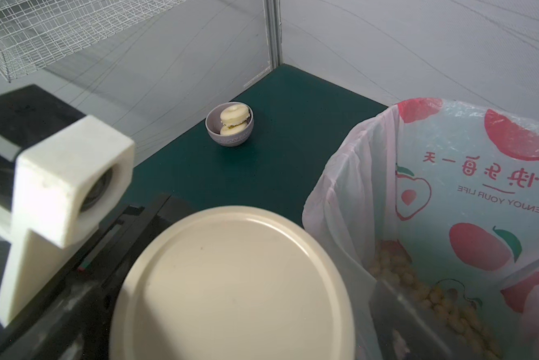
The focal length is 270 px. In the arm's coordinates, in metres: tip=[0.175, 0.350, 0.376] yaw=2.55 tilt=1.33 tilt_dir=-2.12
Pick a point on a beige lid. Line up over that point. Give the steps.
Beige lid: at (232, 300)
Going straight down, the gripper lands at: (235, 297)
Error right in the image ≈ 0.000 m
Error up in the image ≈ -0.002 m
Image right, in the arm's axes = (cos(yaw), sin(yaw)) = (cos(2.55), sin(2.55)) = (-0.830, 0.558)
Image up, in the arm's axes = (-sin(yaw), cos(yaw)) = (-0.558, -0.830)
Move = error right · image right + error up · image up = 0.000 · (-0.830, 0.558) + (-0.002) · (-0.558, -0.830) = (0.001, 0.002) m
Goal = tip + move = (0.175, 0.350) + (0.001, 0.002) = (0.176, 0.352) m
Length of the move = √(0.001² + 0.002²) = 0.002 m
Lined up before the move (within 0.02 m)? 0.002 < 0.02, so yes
